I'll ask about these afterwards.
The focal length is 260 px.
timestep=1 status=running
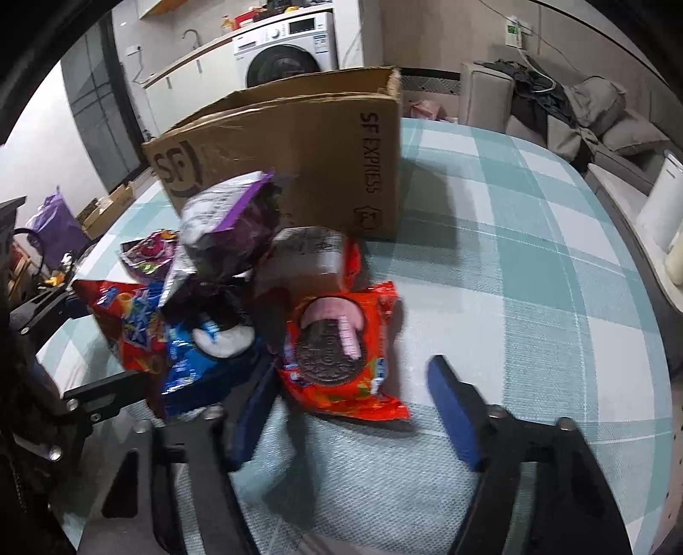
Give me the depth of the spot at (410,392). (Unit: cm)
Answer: It's 13.0 centimetres away.
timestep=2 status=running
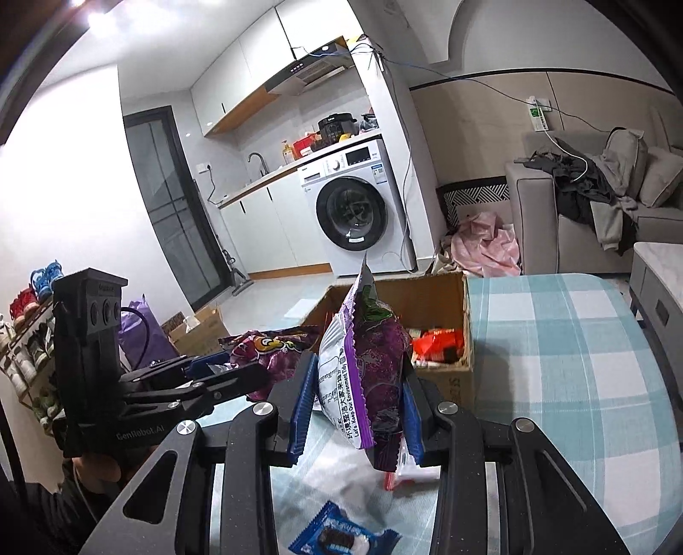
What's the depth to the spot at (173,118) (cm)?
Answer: 182.9 centimetres.
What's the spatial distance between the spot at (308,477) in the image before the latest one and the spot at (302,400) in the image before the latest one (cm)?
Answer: Around 4.3 centimetres, point to point.
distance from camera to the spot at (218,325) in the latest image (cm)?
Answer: The spot at (218,325) in the latest image sits about 138.1 centimetres away.
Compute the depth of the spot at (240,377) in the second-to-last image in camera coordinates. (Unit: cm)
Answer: 11.7 centimetres, roughly.
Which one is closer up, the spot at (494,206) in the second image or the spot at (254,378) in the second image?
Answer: Should be the spot at (254,378) in the second image.
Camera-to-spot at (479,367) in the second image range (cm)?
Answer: It's about 31.7 centimetres away.
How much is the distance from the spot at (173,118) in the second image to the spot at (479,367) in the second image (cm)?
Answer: Close to 330.2 centimetres.
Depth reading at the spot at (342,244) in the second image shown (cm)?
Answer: I'd say 187.1 centimetres.
